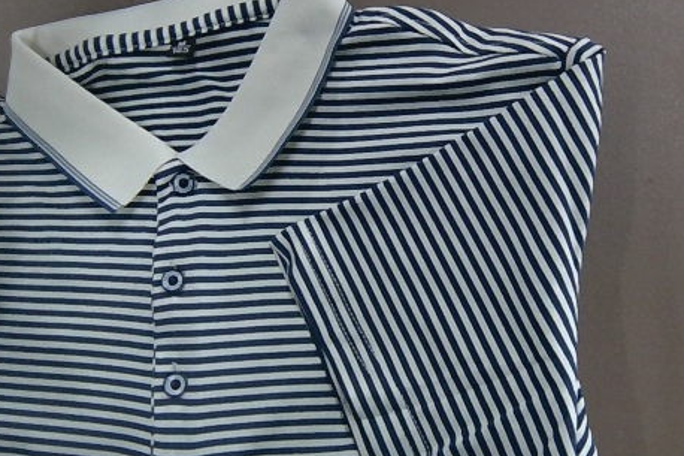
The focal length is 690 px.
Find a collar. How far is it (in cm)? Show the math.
Location: (106, 151)
Edge pixels: (29, 137), (330, 55)
Span in pixels = sqrt((330 - 29)^2 + (137 - 55)^2) = 312 px
True span ≈ 16.5 cm
Distance from the camera = focal length * true span / span in pixels = 690 * 16.5 / 312 = 36.5 cm
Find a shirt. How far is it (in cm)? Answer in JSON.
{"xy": [259, 232], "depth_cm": 34.4}
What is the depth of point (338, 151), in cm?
34.6
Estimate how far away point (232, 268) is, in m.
0.340
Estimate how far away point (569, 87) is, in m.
0.319
